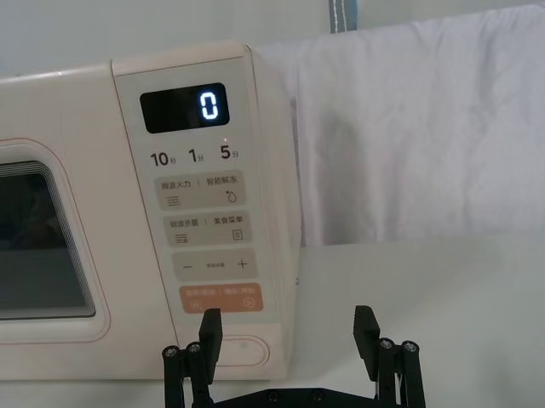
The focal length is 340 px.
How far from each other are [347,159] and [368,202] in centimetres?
8.0

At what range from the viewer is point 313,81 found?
1.655ft

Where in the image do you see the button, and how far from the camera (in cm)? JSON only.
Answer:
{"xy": [243, 350], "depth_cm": 24.8}

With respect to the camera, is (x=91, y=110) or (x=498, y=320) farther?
(x=498, y=320)

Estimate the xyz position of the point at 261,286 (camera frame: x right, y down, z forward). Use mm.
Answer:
(-7, 55, 230)

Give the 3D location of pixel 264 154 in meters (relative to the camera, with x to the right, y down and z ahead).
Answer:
(-0.005, -0.032, 0.207)

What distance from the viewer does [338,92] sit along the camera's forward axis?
50.6 centimetres

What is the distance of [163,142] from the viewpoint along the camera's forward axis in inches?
8.05

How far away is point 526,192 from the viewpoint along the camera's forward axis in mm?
516

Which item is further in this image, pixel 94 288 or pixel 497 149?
pixel 497 149

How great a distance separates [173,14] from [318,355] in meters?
0.704

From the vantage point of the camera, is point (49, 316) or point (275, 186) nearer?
point (275, 186)

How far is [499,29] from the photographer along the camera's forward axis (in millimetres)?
460

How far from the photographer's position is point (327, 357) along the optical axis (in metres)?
0.293

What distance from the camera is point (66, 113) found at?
20.6 centimetres

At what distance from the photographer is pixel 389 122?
51.1 centimetres

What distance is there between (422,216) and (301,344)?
340 mm

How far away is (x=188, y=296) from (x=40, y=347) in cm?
14.4
